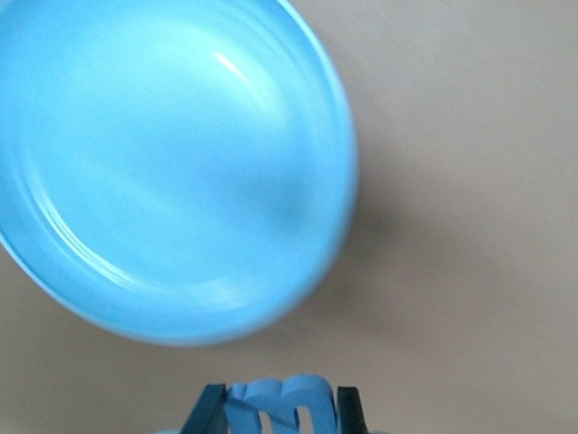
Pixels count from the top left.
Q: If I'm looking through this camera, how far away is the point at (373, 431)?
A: about 28.0 centimetres
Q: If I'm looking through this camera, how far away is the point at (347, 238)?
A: about 25.0 centimetres
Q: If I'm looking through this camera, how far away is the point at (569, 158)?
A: about 22.5 centimetres
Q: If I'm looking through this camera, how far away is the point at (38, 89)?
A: about 24.0 centimetres
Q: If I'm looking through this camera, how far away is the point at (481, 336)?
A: about 25.5 centimetres
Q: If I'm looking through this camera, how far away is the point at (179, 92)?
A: about 23.6 centimetres
